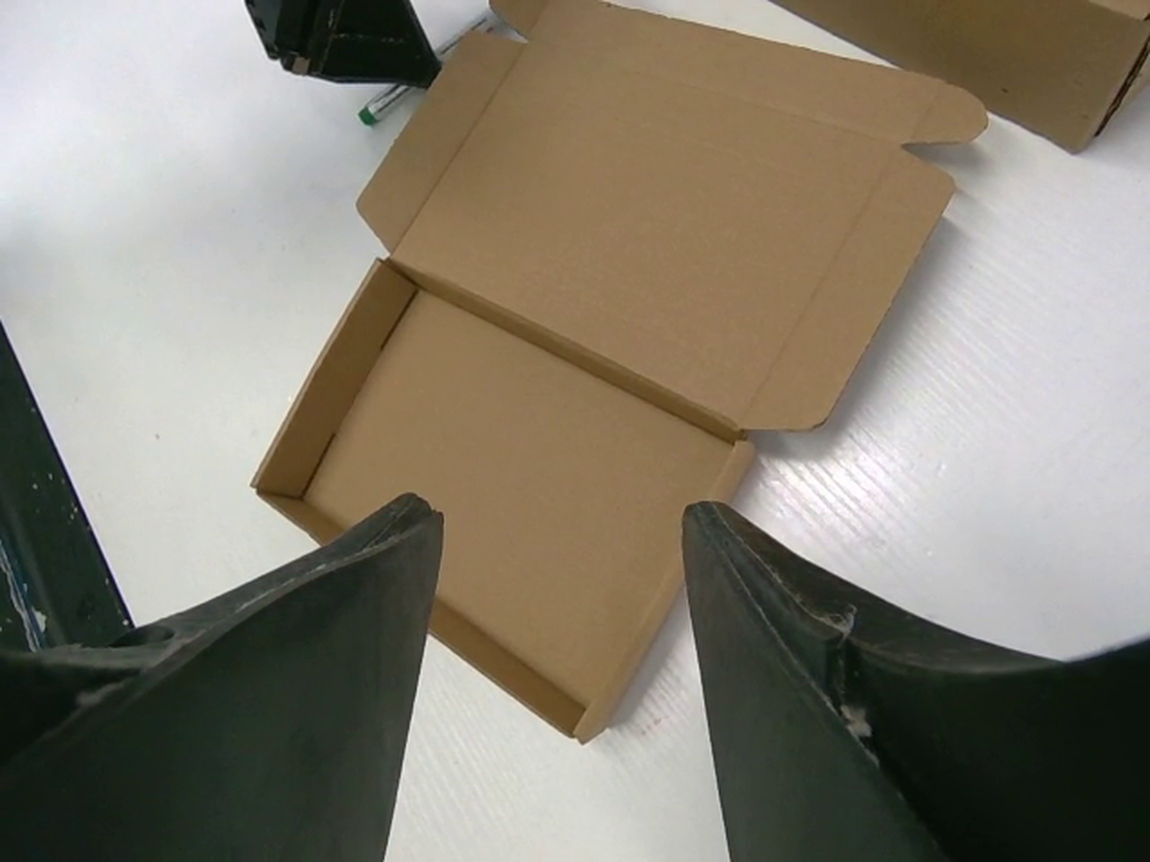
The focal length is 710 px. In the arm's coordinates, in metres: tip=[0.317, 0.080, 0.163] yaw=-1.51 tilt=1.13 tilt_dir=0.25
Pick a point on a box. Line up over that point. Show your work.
Box: pixel (653, 223)
Where the gripper would land: (698, 550)
Error right in the image ≈ -0.009 m
Error up in the image ≈ 0.135 m
Image right, in the arm's axes = (cos(yaw), sin(yaw)) = (cos(-1.51), sin(-1.51)) = (0.061, -0.998)
Image up, in the arm's axes = (-sin(yaw), cos(yaw)) = (0.998, 0.061)
Move = error right * image right + error up * image up = -0.009 * (0.061, -0.998) + 0.135 * (0.998, 0.061) = (0.134, 0.017) m
New position = tip + move = (0.317, 0.080) + (0.134, 0.017) = (0.451, 0.097) m
Distance to move = sqrt(0.134^2 + 0.017^2) = 0.135 m
Already lined up (within 0.02 m)? 0.135 >= 0.02, so no
